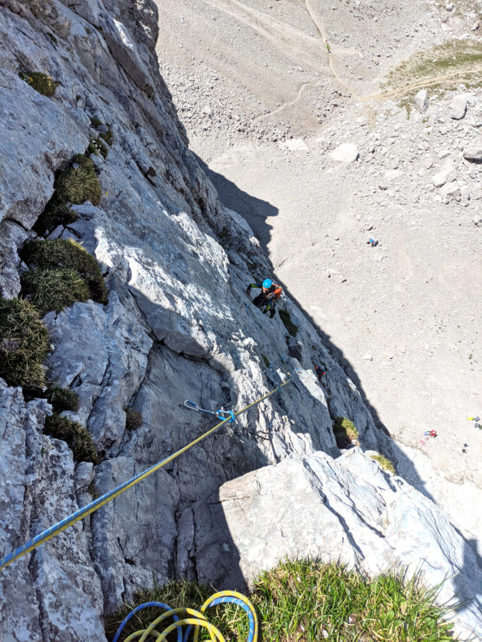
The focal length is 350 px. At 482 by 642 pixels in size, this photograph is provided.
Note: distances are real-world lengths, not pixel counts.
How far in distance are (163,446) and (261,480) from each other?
8.00 feet

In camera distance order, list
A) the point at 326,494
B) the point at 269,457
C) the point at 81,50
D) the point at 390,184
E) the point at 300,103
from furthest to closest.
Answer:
the point at 300,103 → the point at 390,184 → the point at 81,50 → the point at 269,457 → the point at 326,494

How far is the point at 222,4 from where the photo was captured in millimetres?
73438

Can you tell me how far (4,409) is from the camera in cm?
519

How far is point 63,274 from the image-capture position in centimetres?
834

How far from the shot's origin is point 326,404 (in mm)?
23328

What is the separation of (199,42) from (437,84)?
45780mm

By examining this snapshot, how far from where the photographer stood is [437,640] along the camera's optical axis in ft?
16.4

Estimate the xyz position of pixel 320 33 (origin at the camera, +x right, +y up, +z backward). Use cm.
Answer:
(1752, 6324, -7800)

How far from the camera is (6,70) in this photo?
1100 cm

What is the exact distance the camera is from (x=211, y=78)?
65875mm

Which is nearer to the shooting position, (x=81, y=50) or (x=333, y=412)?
(x=81, y=50)

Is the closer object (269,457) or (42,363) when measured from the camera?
(42,363)

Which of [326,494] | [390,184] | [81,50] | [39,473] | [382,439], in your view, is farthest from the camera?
[390,184]

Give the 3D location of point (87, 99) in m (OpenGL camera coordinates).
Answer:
(-6.98, 10.04, -16.11)

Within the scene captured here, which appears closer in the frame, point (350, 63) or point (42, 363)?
point (42, 363)

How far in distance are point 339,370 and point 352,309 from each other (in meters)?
12.9

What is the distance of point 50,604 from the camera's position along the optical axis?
4.15 m

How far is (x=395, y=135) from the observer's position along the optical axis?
6081 cm

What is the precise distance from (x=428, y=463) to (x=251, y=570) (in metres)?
31.4

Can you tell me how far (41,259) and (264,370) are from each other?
1024 cm

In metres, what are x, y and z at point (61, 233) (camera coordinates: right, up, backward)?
(-5.12, 2.49, -10.09)

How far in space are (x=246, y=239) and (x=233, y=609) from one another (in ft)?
105
